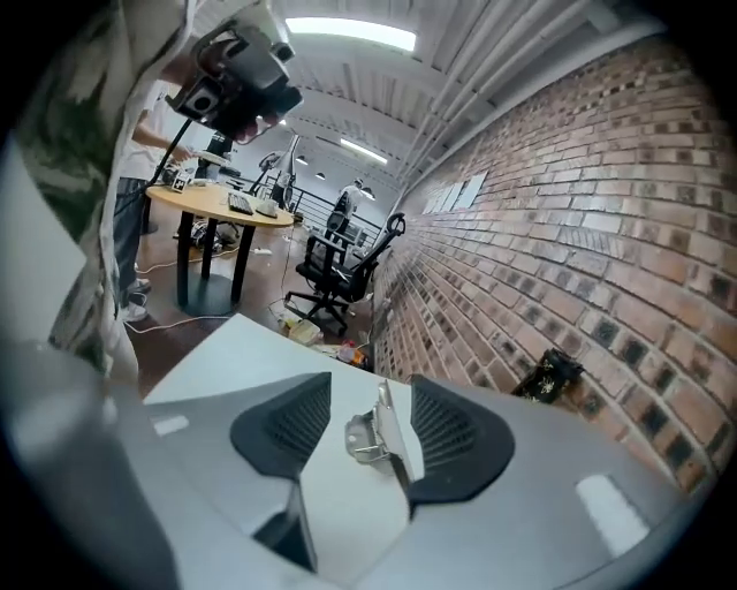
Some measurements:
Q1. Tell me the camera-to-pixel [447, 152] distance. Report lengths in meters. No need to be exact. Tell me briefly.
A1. The depth is 2.1 m.

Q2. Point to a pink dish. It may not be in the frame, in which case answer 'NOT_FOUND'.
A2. NOT_FOUND

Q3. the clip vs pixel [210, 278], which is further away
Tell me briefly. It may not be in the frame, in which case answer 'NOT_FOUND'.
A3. Pixel [210, 278], by depth.

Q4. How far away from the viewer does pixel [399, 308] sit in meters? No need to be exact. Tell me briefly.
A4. I'd estimate 1.3 m.

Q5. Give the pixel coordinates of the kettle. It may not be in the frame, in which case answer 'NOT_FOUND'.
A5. NOT_FOUND

